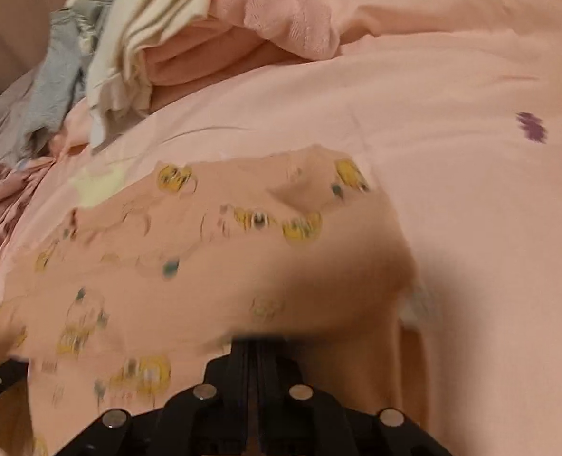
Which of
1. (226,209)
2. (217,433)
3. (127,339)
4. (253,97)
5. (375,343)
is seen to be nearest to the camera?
(217,433)

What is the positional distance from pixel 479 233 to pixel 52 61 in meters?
0.558

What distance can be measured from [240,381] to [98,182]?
0.232m

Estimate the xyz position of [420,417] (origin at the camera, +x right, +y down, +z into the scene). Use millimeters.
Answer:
(57, 72, 87)

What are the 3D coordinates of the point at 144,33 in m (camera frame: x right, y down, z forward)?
(-0.100, -0.156, 0.171)

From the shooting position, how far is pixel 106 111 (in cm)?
23.9

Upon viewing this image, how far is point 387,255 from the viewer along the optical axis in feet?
0.386

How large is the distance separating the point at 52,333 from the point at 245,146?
0.193m

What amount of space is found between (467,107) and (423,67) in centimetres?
5.1

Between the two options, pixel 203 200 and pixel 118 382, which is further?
pixel 203 200

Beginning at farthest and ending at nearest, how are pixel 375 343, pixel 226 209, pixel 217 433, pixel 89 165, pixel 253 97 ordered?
pixel 89 165 → pixel 253 97 → pixel 226 209 → pixel 375 343 → pixel 217 433

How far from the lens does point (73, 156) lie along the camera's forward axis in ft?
1.013

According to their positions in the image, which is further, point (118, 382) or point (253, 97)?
point (253, 97)

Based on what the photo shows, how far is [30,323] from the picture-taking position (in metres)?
0.167

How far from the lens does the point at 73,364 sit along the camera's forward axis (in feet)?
0.432

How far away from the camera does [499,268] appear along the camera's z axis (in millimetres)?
107

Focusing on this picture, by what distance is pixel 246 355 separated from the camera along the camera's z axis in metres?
0.098

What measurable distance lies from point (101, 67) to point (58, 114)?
0.409 feet

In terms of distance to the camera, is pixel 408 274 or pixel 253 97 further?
pixel 253 97

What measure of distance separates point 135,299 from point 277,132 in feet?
0.446

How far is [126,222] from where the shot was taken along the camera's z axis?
0.625ft

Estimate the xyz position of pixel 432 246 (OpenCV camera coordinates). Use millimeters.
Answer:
(71, 7, 123)

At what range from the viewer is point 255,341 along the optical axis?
10.9 cm
